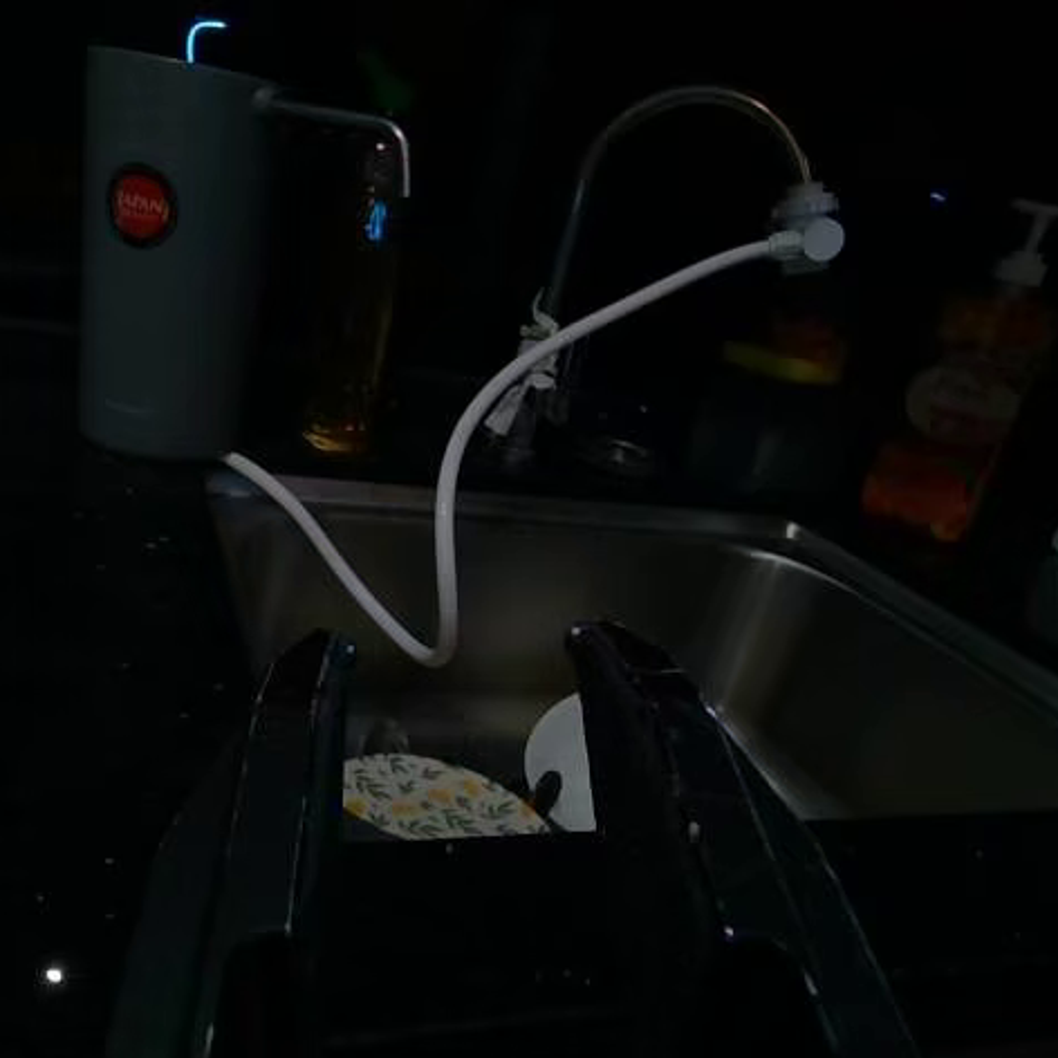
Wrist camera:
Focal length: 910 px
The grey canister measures 10.8 cm across.
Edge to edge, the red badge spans 4.1 cm.
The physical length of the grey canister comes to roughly 23.2 cm.
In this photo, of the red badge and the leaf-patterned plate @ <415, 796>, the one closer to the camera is the red badge.
